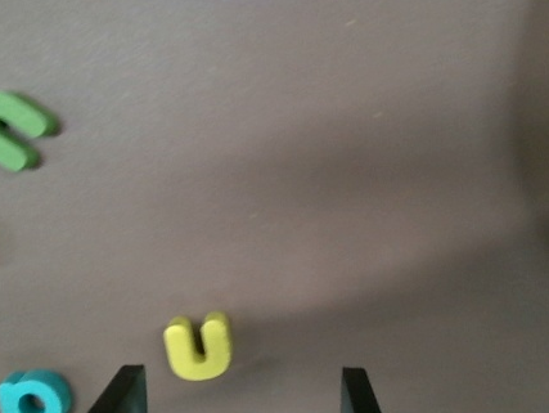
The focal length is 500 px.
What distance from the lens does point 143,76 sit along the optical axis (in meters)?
0.18

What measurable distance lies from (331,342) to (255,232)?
54 mm

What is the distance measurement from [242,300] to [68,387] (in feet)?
0.27

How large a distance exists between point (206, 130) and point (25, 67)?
6.8 centimetres

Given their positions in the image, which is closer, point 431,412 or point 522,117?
point 522,117

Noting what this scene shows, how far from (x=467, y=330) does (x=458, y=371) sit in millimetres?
18

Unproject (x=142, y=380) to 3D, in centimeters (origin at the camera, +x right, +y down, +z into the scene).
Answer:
(-4.1, 5.4, 15.5)

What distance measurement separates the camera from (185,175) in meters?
0.18

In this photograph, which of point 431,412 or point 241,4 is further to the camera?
point 431,412

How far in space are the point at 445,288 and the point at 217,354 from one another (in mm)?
91

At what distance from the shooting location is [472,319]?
193mm

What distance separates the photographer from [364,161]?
0.598 ft

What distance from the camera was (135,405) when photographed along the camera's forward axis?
5.80 inches

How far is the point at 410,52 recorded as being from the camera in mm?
175

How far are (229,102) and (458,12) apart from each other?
0.09 metres

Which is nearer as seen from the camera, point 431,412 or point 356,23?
point 356,23

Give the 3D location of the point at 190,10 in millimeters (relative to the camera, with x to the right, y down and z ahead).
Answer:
(-29, -68, 173)

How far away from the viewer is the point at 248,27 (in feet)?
0.57

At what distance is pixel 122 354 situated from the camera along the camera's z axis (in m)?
0.20

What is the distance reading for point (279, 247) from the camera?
189 millimetres

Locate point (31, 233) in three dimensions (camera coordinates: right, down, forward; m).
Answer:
(-0.092, 0.010, 0.189)
